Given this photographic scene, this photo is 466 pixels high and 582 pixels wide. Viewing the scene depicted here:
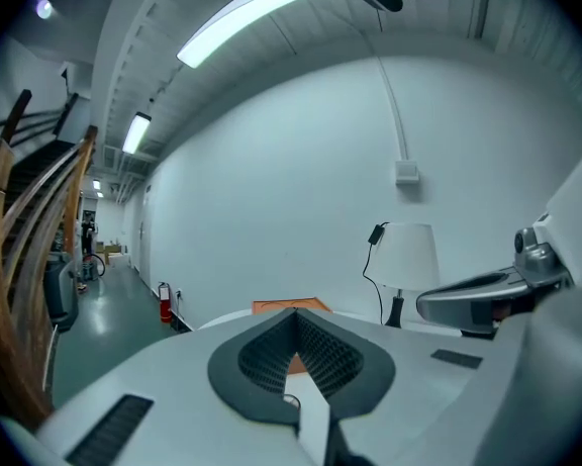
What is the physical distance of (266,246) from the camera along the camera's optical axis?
0.821 m

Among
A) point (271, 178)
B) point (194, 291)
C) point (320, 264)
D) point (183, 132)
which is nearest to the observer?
point (320, 264)

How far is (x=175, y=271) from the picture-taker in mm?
1419

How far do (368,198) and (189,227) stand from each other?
144.3 cm

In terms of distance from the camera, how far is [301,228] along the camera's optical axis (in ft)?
2.377

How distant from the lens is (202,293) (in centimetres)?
112.4

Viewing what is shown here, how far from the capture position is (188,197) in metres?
1.339

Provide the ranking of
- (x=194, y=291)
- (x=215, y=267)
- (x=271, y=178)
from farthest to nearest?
(x=194, y=291), (x=215, y=267), (x=271, y=178)

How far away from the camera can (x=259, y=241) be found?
0.847m

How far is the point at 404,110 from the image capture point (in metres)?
0.498

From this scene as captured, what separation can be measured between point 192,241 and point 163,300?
0.985m

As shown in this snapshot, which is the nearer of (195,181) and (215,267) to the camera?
(215,267)

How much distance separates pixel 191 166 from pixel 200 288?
1.228 meters

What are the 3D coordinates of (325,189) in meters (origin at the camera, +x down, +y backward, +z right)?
(-0.201, -0.676, 0.159)

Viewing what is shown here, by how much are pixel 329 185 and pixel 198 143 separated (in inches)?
61.96

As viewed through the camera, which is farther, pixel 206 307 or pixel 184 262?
pixel 184 262

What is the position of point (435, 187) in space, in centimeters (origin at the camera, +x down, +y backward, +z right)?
(-18.1, -44.9, 56.9)

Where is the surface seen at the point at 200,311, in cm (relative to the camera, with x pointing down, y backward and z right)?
(68.9, -114.5, -79.4)

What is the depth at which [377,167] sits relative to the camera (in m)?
0.566

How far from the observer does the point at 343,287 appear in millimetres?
612

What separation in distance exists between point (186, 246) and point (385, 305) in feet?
5.183

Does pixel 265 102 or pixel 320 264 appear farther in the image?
pixel 265 102

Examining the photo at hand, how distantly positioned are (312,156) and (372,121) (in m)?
0.340
